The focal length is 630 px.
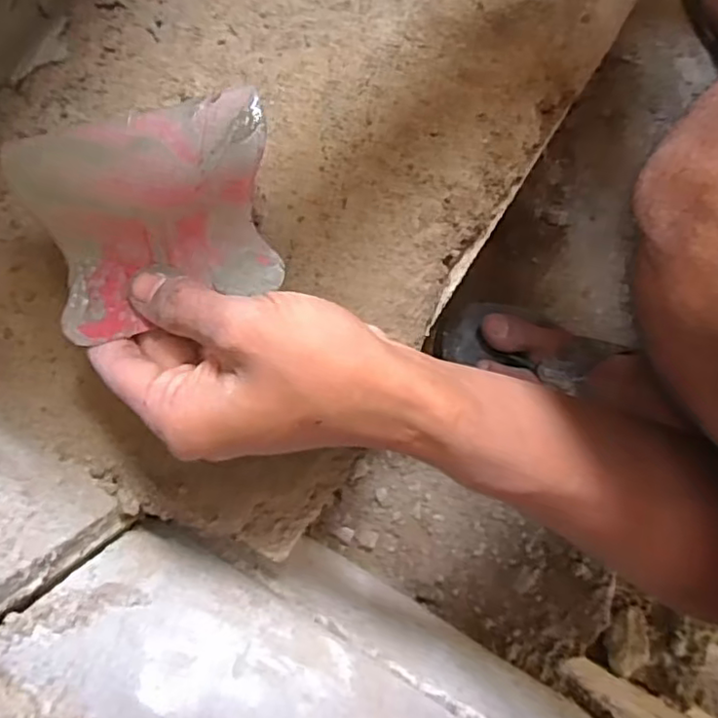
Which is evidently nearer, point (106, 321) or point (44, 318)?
point (106, 321)

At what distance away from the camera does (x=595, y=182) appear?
1.976 feet

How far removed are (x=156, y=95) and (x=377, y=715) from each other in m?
0.339

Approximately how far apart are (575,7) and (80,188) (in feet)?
1.008

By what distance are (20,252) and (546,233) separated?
1.493 ft

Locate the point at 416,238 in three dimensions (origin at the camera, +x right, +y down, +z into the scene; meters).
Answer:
(0.032, -0.071, 0.346)

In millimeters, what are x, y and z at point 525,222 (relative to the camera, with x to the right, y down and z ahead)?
(158, -135, 591)

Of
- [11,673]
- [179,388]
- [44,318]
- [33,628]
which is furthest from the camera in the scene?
[44,318]

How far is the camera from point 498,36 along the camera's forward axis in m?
0.353

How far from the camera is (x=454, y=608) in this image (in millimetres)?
582

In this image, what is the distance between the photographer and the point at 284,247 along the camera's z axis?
1.112 feet

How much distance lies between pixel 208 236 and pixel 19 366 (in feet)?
0.425

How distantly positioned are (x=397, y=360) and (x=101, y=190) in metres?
0.160

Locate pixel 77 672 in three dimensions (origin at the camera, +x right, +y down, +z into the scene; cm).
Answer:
(-8.9, 9.5, 21.6)

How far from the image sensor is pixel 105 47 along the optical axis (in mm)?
332

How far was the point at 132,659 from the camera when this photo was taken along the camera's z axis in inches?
9.56

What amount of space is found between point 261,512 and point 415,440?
0.116m

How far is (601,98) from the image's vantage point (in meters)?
0.595

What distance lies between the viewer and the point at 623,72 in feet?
1.964

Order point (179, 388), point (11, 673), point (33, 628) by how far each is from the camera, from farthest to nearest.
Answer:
point (179, 388) → point (33, 628) → point (11, 673)

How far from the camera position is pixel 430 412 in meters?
0.262

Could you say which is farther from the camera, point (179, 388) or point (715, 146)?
point (179, 388)

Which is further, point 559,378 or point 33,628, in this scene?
point 559,378
